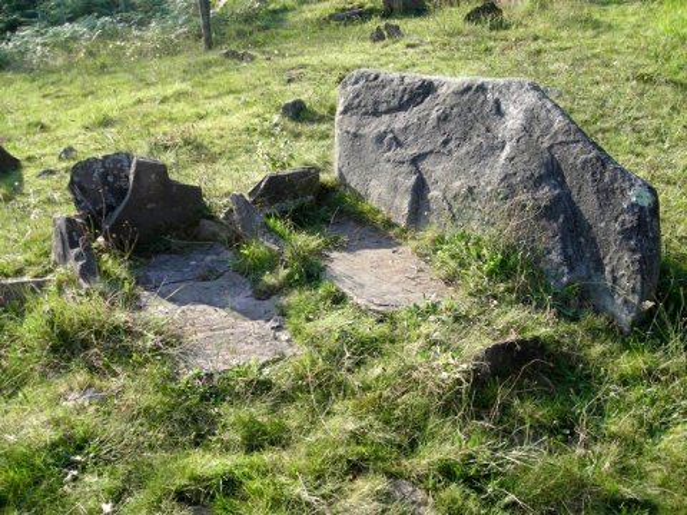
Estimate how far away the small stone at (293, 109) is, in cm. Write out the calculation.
Endpoints: (280, 109), (306, 109)
True size ≈ 33.0 cm
Size in the image = 306 - 280 = 26 px
Focal length ≈ 700 px
Distance from the camera = focal length * true size / size in the image = 700 * 33.0 / 26 = 888.5 cm
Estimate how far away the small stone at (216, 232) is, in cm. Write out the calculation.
Endpoints: (195, 230), (237, 236)
True size ≈ 36.0 cm
Size in the image = sqrt((237 - 195)^2 + (236 - 230)^2) = 42 px
Distance from the camera = focal length * true size / size in the image = 700 * 36.0 / 42 = 600.0 cm
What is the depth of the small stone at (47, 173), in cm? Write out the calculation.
Endpoints: (35, 175), (59, 171)
True size ≈ 28.3 cm
Size in the image = sqrt((59 - 35)^2 + (175 - 171)^2) = 24 px
Distance from the camera = focal length * true size / size in the image = 700 * 28.3 / 24 = 825.4 cm
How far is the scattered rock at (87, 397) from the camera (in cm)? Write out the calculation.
Endpoints: (62, 403), (107, 392)
True size ≈ 27.3 cm
Size in the image = sqrt((107 - 62)^2 + (403 - 392)^2) = 46 px
Distance from the camera = focal length * true size / size in the image = 700 * 27.3 / 46 = 415.4 cm
